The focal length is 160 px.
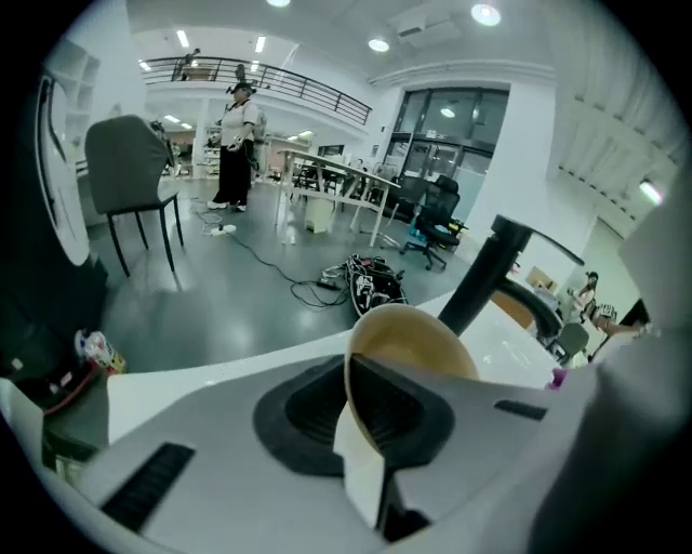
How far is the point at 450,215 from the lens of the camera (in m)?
1.795

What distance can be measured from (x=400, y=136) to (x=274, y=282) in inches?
215.29

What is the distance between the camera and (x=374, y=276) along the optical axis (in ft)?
3.347

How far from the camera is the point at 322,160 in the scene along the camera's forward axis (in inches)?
42.35

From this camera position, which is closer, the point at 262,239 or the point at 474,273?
the point at 474,273

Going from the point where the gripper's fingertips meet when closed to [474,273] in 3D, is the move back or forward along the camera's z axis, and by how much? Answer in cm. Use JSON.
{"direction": "forward", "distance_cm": 3.7}

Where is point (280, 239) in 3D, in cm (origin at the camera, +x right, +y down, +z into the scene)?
(-55.4, -28.8, 130.3)

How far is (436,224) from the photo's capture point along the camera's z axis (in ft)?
6.013

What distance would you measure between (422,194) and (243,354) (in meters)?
2.077

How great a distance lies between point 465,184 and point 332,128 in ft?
13.388

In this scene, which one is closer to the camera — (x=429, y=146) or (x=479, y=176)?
(x=479, y=176)

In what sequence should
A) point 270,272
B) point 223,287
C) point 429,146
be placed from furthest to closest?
point 429,146 > point 270,272 > point 223,287

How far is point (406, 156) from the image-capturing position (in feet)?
12.783

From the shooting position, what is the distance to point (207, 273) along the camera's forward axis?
73.9 centimetres

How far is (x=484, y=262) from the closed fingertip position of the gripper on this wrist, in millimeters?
150

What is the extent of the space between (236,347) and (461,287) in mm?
692

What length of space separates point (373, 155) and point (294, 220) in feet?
14.049

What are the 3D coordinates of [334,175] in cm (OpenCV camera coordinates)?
(-21.6, -182.3, 275.5)

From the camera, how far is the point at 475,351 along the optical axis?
0.218 meters

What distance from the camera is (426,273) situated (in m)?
1.652

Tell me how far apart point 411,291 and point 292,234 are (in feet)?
3.811

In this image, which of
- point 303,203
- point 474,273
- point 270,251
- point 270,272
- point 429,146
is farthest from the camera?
point 429,146

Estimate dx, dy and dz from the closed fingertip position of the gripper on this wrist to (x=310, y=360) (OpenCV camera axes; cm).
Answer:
(-3.8, 2.2, 1.9)

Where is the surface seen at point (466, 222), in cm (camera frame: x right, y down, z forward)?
(245.2, -104.8, 279.4)

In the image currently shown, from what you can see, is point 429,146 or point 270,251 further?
point 429,146

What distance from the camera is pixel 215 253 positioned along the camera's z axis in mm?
893

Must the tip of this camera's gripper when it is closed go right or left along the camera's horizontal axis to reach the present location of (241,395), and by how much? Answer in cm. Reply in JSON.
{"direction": "left", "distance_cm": 8.2}
